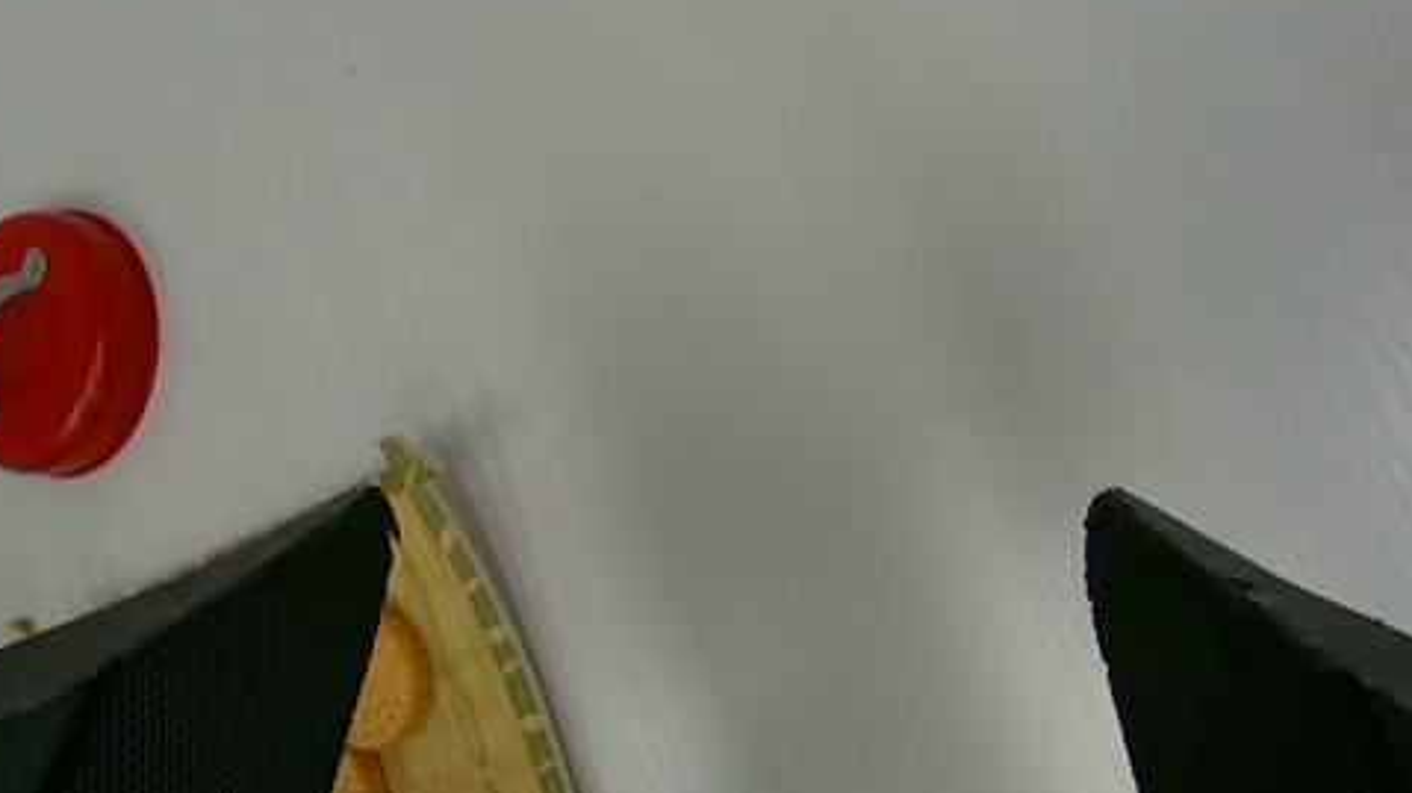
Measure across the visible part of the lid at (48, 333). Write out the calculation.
True span ≈ 10.2 cm
Edge pixels: (48, 213), (48, 473)
Span in pixels = 473 − 213 = 260 px
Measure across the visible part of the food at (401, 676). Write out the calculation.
True span ≈ 4.0 cm
Edge pixels: (382, 748), (415, 629)
Span in pixels = √((415 − 382)² + (748 − 629)²) = 123 px
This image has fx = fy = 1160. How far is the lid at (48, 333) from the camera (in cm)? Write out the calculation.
Depth = focal length × true span ÷ span in pixels = 1160 × 10.2 ÷ 260 = 45.5 cm
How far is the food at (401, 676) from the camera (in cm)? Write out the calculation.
Depth = focal length × true span ÷ span in pixels = 1160 × 4.0 ÷ 123 = 37.7 cm
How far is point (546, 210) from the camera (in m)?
0.38
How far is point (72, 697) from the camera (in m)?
0.08
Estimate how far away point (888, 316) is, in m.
0.33
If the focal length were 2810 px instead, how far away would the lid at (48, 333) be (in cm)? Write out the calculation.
Depth = focal length × true span ÷ span in pixels = 2810 × 10.2 ÷ 260 = 110.2 cm
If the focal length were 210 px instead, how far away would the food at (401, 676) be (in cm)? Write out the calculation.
Depth = focal length × true span ÷ span in pixels = 210 × 4.0 ÷ 123 = 6.8 cm
